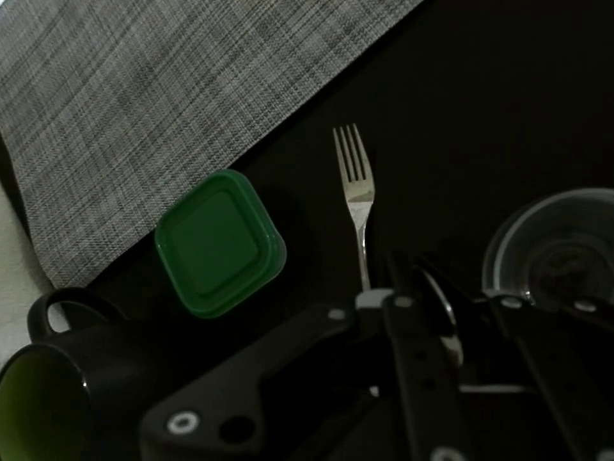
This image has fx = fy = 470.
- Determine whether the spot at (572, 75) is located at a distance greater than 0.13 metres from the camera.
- yes
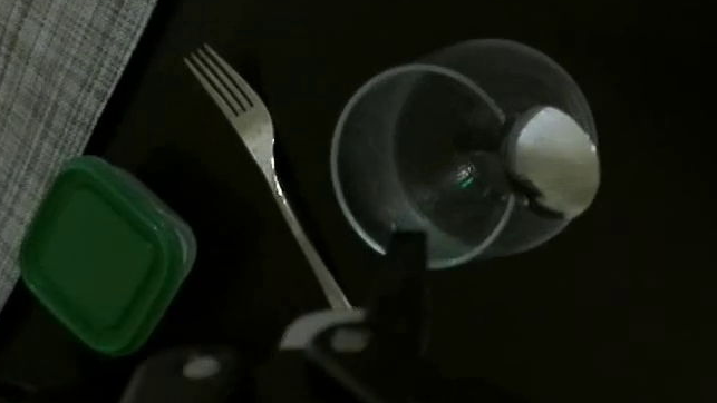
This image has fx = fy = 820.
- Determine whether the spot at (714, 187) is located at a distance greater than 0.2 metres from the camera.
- yes
